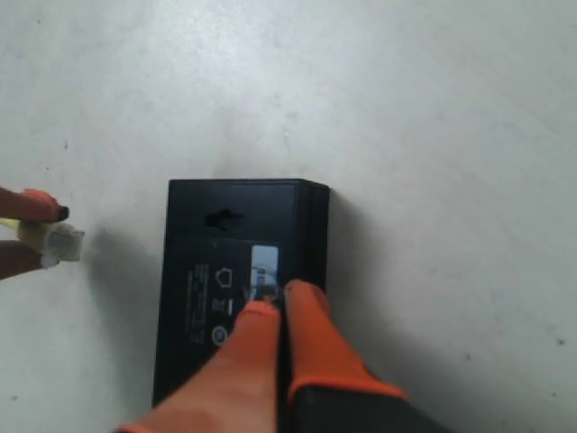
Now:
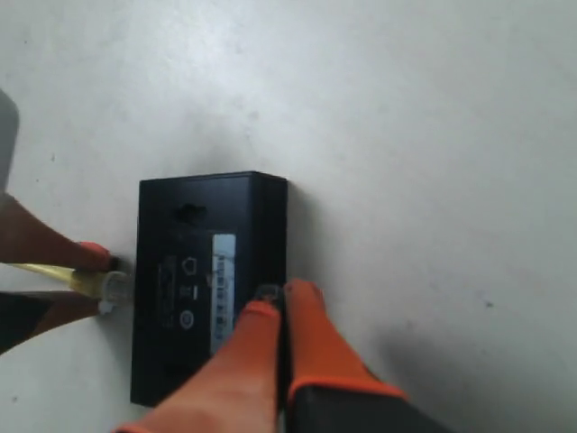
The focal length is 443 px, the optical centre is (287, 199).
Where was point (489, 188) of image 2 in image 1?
[563, 211]
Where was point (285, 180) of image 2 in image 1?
[327, 188]
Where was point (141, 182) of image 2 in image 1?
[171, 181]
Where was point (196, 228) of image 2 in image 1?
[233, 237]
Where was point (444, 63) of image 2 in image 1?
[516, 71]
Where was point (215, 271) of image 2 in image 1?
[254, 286]
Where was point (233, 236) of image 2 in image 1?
[275, 249]
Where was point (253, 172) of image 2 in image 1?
[300, 180]
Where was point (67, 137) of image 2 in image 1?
[81, 127]
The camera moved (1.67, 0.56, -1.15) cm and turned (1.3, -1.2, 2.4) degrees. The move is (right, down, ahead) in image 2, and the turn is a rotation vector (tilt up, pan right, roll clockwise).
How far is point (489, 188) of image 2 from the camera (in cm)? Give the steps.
In image 1: (563, 211)
Lens distortion: small
With the camera's turn undone = (563, 211) rotated by (-1.3, 1.2, -2.4) degrees = (577, 209)
Parallax in x = 577 - 489 = 88 px
Pixels from centre = 577 - 287 = 290 px
Depth = (focal length · move right - pixels from centre · move ahead) / parallax = (443 · 1.67 - 290 · (-1.15)) / 88 = (739.81 - (-333.5)) / 88 = 1073.31 / 88 = 12.2 cm
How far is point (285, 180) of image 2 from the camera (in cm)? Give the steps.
In image 1: (327, 188)
Lens distortion: small
With the camera's turn undone = (327, 188) rotated by (-1.3, 1.2, -2.4) degrees = (336, 196)
Parallax in x = 336 - 285 = 51 px
Pixels from centre = 336 - 287 = 49 px
Depth = (focal length · move right - pixels from centre · move ahead) / parallax = (443 · 1.67 - 49 · (-1.15)) / 51 = (739.81 - (-56.35)) / 51 = 796.16 / 51 = 15.6 cm
